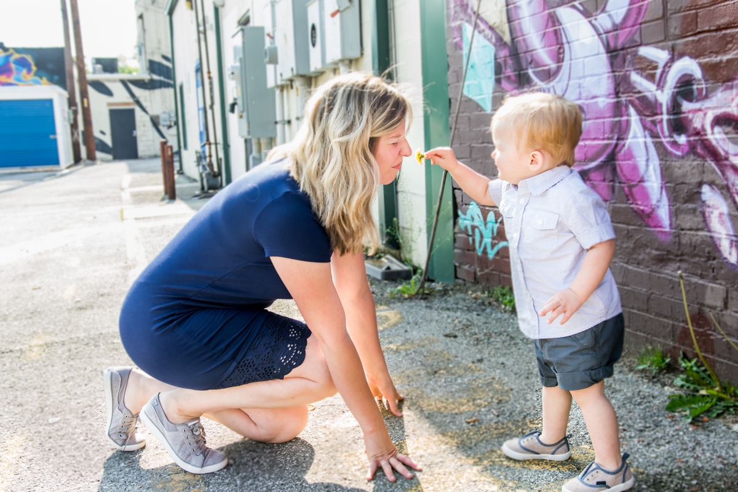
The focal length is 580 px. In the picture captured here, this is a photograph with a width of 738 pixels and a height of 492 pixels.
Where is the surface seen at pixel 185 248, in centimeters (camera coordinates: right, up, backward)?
(-64, -1, -204)

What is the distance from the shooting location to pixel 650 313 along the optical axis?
281 cm

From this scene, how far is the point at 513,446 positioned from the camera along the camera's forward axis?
2135 millimetres

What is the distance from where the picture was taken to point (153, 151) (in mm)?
32969

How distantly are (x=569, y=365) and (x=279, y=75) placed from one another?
612 centimetres

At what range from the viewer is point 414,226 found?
4738 millimetres

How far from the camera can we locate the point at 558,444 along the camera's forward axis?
208 centimetres

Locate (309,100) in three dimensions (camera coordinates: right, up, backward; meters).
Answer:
(-0.20, 0.49, -1.97)

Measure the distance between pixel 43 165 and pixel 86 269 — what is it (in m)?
24.0

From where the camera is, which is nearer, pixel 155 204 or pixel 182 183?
pixel 155 204

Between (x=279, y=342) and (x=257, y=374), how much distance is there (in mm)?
134

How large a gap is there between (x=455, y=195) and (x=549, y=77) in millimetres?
1129

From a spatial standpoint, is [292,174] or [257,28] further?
[257,28]

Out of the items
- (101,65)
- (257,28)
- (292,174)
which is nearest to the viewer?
(292,174)

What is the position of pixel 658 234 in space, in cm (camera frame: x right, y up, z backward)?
(135, 6, -271)

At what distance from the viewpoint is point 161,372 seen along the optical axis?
2.07 m

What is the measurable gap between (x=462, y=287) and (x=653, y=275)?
63.4 inches

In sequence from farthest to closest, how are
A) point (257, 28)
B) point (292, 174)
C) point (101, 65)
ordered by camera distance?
point (101, 65) > point (257, 28) > point (292, 174)

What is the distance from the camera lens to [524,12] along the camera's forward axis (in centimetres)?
337

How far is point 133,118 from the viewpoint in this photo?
1287 inches

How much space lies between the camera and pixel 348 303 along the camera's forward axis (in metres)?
2.35

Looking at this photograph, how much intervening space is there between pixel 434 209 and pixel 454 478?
2.52 metres

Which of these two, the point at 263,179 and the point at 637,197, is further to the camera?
the point at 637,197
